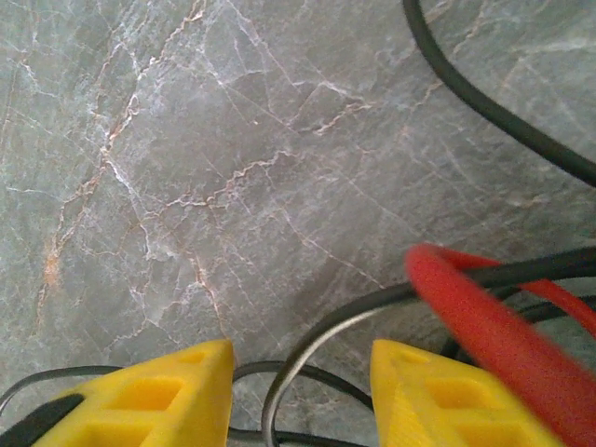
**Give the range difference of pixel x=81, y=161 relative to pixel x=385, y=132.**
5.2 cm

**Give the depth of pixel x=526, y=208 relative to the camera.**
7.6 cm

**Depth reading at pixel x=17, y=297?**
17.1 cm

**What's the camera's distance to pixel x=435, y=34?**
8.0 cm

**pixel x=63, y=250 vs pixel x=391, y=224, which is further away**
Pixel x=63, y=250

